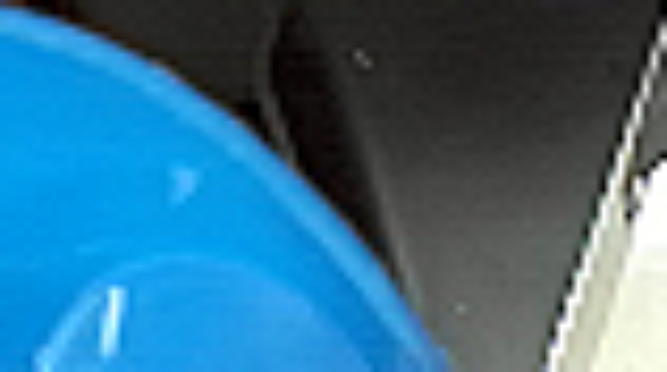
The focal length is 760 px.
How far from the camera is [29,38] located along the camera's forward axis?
0.13m

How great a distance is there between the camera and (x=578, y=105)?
40.0cm

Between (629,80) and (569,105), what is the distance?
0.03 m

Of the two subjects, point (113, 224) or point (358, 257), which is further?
point (113, 224)

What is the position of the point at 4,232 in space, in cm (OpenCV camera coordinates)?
(-7.6, 1.1, 17.7)

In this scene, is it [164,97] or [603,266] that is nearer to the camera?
[164,97]

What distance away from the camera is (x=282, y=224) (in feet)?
0.50

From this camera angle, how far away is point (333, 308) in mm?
162

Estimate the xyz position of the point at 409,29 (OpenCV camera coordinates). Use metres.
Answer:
(0.043, -0.087, 0.434)

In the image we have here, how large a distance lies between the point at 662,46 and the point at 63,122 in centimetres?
32.0

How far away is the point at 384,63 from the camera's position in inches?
17.34

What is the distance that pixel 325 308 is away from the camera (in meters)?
0.17

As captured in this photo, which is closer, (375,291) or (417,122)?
(375,291)

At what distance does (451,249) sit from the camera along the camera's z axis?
0.43m

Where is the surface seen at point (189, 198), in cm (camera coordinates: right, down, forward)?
(-3.1, 0.3, 16.5)

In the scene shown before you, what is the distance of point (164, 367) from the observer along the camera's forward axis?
0.18 meters

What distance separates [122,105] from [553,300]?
314mm

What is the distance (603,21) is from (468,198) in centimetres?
11.4

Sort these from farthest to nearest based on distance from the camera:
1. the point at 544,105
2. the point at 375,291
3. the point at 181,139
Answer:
the point at 544,105
the point at 181,139
the point at 375,291

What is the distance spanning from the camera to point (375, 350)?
15.3 centimetres

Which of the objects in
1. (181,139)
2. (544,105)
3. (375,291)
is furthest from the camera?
(544,105)

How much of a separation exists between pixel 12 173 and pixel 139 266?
0.117ft
